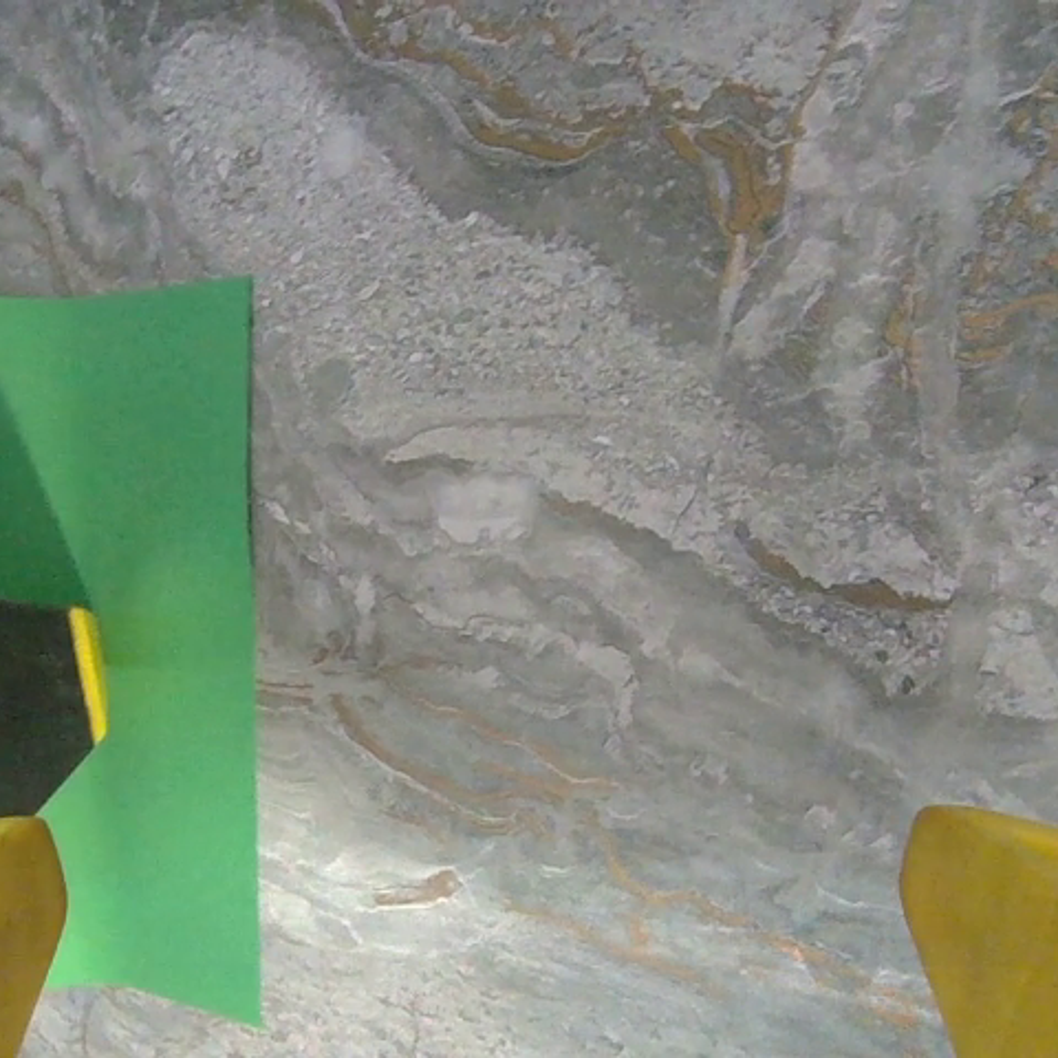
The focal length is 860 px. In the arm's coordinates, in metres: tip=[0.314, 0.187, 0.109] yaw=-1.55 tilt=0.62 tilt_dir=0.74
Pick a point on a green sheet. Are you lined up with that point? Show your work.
Green sheet: at (27, 450)
Going straight down, the gripper lands at: (676, 702)
Offset right in the image: about -0.188 m
Offset up in the image: about 0.063 m
Image right, in the arm's axes = (cos(yaw), sin(yaw)) = (cos(-1.55), sin(-1.55)) = (0.021, -1.000)
Image up, in the arm's axes = (-sin(yaw), cos(yaw)) = (1.000, 0.021)
Move = offset right * image right + offset up * image up = -0.188 * (0.021, -1.000) + 0.063 * (1.000, 0.021) = (0.059, 0.189) m
Target = tip + move = (0.314, 0.187) + (0.059, 0.189) = (0.373, 0.376) m
Length of the move = sqrt(0.059^2 + 0.189^2) = 0.198 m
Lined up (within 0.02 m)? 0.198 >= 0.02, so no
